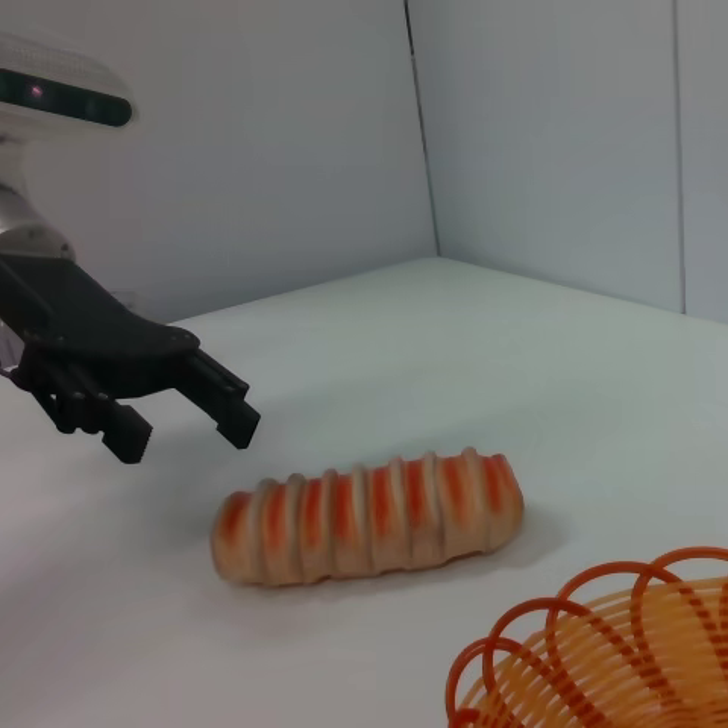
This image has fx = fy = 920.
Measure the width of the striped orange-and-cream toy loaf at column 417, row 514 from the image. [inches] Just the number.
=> 2.0
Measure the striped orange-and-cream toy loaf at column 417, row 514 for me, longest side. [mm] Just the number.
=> 144
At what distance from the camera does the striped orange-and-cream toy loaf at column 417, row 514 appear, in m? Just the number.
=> 0.417
